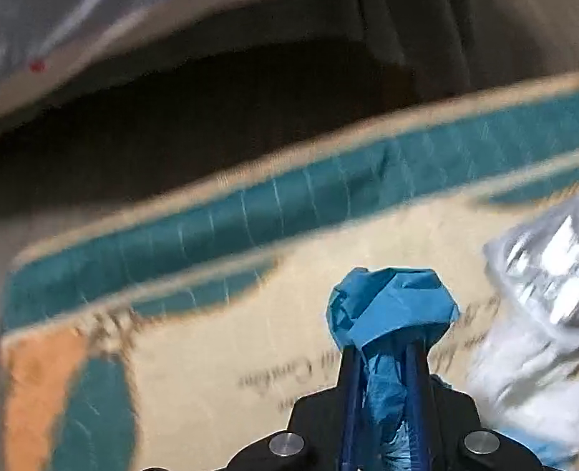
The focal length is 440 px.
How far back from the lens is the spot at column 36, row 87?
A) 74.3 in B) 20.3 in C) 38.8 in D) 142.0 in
B
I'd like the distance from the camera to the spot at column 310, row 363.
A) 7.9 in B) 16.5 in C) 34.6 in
A
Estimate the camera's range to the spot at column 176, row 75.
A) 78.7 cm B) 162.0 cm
A
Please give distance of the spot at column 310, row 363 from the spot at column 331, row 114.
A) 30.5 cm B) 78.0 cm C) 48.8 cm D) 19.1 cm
C
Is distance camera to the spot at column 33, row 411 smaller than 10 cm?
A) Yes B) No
B
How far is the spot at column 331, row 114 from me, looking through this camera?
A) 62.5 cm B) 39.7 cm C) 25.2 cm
A
